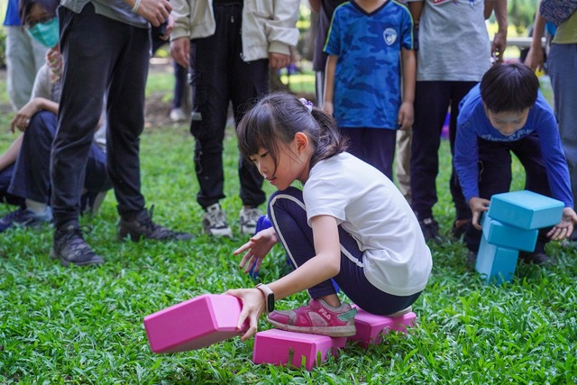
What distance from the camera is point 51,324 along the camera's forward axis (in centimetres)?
251

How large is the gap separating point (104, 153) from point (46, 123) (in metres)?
0.39

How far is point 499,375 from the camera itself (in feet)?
6.59

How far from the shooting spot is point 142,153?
6898 mm

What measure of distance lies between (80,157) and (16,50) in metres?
2.25

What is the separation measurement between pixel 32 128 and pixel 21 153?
0.55 ft

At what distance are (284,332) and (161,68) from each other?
46.2 ft

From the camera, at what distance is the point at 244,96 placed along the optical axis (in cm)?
359

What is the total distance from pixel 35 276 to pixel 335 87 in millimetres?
1627

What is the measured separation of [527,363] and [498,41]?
7.02ft

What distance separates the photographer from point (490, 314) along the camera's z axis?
97.0 inches

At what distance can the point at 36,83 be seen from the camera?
13.7 ft

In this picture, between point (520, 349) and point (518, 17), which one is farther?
point (518, 17)

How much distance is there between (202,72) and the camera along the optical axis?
356cm

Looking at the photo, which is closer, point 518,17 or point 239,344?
point 239,344

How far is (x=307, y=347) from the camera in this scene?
6.88 feet

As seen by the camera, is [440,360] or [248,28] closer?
[440,360]

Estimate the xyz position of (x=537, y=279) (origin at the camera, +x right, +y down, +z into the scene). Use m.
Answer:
(1.00, 0.35, 2.91)

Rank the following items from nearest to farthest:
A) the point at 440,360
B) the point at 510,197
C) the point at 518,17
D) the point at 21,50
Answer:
the point at 440,360, the point at 510,197, the point at 21,50, the point at 518,17

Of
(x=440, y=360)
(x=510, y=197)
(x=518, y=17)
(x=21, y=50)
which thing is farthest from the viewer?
(x=518, y=17)

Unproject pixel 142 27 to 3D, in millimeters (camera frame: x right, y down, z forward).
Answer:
(-673, -763, 3361)

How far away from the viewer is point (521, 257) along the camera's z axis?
319 centimetres

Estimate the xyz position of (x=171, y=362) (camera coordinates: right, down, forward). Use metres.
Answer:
(-0.35, 0.51, 2.19)
